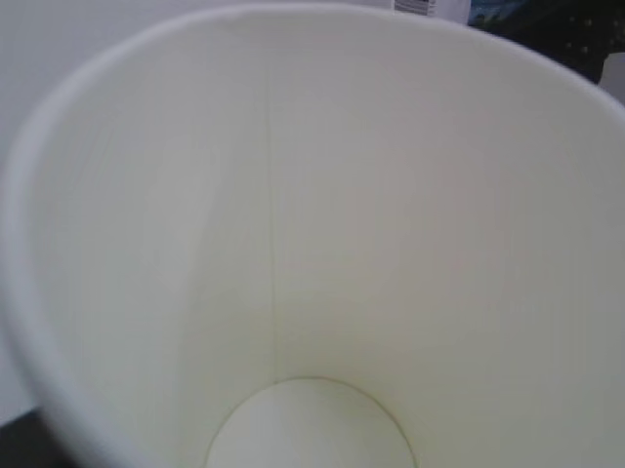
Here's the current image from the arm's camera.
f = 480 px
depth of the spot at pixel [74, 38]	17.0 in.
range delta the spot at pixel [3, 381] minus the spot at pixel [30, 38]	-6.3 in.
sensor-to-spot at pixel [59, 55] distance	17.0 in.
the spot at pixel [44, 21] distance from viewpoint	16.6 in.
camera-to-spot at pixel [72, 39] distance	17.0 in.
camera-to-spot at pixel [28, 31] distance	16.3 in.
